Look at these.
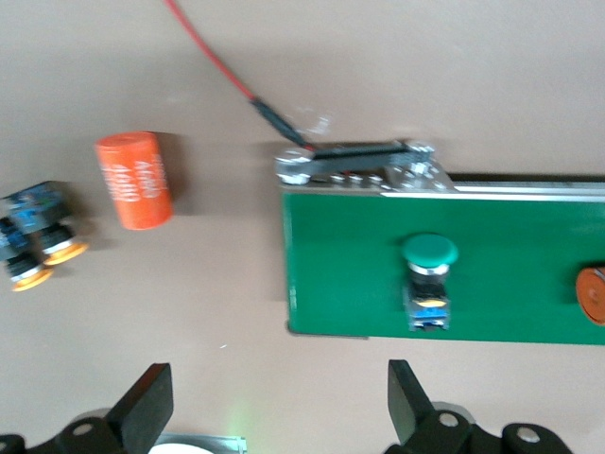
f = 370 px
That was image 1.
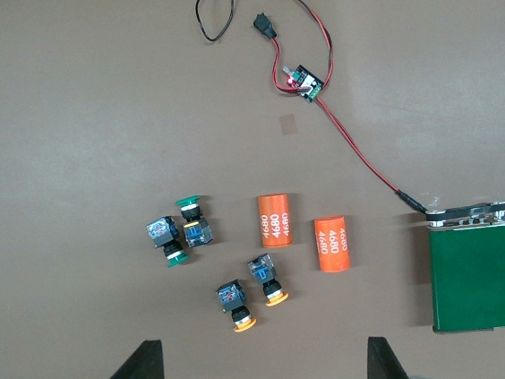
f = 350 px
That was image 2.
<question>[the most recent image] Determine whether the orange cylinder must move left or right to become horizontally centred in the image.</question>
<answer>Left</answer>
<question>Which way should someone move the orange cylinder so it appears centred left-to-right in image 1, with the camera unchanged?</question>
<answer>Right</answer>
